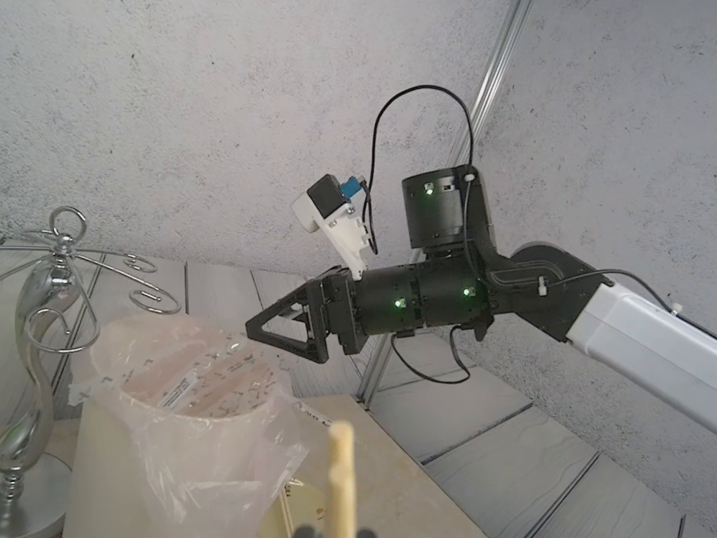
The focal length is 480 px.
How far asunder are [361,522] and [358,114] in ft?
1.993

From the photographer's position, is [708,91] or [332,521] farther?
[708,91]

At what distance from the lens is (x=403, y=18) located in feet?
2.610

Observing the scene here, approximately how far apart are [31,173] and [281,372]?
0.380 metres

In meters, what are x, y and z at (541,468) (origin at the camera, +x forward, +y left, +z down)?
(0.850, -0.307, 0.318)

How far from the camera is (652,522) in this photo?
74.1cm

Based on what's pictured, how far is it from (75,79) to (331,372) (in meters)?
0.692

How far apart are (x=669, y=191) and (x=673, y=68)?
17.4 centimetres

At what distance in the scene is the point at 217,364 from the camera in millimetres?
539

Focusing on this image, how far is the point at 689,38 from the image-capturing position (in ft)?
2.478

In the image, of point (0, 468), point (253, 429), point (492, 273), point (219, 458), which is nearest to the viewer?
point (492, 273)

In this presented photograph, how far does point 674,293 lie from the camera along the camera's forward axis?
2.464 feet

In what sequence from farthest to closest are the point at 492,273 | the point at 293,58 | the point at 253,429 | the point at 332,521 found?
1. the point at 293,58
2. the point at 253,429
3. the point at 492,273
4. the point at 332,521

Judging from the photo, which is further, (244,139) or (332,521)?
(244,139)

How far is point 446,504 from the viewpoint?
34.35 inches

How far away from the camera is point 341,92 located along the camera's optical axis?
0.781m

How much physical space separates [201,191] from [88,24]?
24.4 cm

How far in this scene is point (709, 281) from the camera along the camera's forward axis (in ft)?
2.370

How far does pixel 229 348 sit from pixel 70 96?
34.0 cm

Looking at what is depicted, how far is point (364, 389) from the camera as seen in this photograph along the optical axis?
3.573 ft

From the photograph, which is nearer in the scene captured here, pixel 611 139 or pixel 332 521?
pixel 332 521

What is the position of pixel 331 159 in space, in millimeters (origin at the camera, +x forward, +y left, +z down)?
(823, 48, -173)

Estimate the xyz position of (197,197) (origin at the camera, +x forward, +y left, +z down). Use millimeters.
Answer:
(702, 242, -98)
